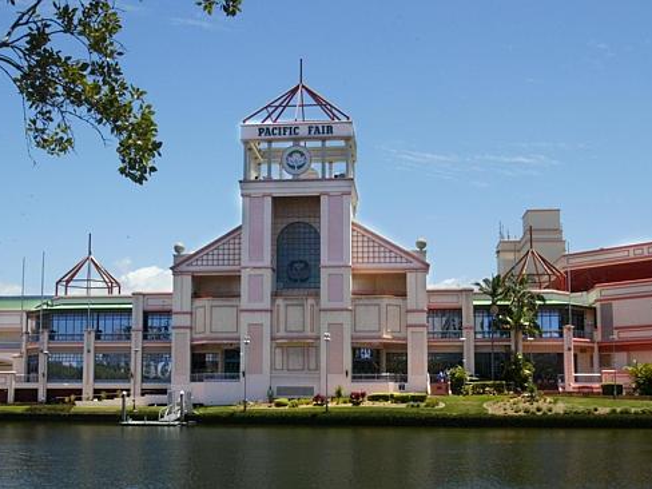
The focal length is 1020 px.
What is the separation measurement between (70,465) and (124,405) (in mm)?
29004

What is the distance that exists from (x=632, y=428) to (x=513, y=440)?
1147 centimetres

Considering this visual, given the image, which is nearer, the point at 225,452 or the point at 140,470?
the point at 140,470

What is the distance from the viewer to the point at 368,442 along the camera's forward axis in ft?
178

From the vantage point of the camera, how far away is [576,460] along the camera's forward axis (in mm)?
44680

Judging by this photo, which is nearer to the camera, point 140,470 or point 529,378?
point 140,470

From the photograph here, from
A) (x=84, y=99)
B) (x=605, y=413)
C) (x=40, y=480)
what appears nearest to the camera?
(x=84, y=99)

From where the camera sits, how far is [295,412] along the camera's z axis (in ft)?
232

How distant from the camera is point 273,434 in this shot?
60502 millimetres

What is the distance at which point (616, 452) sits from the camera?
4815 centimetres

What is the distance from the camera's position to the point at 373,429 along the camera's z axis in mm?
65098

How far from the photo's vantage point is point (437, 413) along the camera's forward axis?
67.5 meters

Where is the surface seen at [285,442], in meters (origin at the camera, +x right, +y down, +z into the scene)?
(-2.17, 10.57, 54.29)

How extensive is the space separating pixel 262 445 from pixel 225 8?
42732 mm

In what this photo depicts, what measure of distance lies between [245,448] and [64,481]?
1396 centimetres

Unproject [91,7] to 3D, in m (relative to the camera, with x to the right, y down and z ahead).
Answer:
(-2.76, -2.80, 12.00)

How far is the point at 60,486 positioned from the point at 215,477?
19.2 feet

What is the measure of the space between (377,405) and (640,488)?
39246 mm

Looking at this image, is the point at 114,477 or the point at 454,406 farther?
the point at 454,406

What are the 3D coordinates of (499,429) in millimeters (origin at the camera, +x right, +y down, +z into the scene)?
(10823, 11578, 63930)

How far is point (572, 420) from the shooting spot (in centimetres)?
6429

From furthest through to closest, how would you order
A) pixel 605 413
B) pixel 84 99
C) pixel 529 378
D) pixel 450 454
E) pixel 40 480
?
1. pixel 529 378
2. pixel 605 413
3. pixel 450 454
4. pixel 40 480
5. pixel 84 99

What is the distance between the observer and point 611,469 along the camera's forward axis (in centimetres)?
4134
